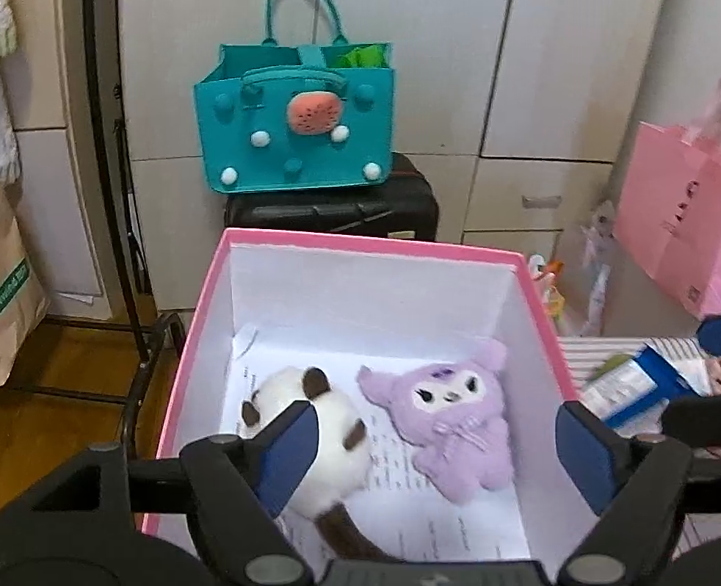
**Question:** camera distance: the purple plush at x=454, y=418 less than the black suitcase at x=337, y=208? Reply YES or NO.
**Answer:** YES

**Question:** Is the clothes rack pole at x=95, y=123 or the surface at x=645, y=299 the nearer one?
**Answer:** The clothes rack pole at x=95, y=123, by the look of it.

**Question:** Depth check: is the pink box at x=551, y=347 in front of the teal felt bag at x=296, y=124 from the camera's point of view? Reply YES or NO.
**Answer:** YES

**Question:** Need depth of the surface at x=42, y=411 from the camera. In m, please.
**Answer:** The camera is 1.122 metres from the surface at x=42, y=411.

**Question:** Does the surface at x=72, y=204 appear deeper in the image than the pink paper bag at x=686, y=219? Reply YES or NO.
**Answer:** YES

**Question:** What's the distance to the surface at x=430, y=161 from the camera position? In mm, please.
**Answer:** It's 1098 millimetres away.

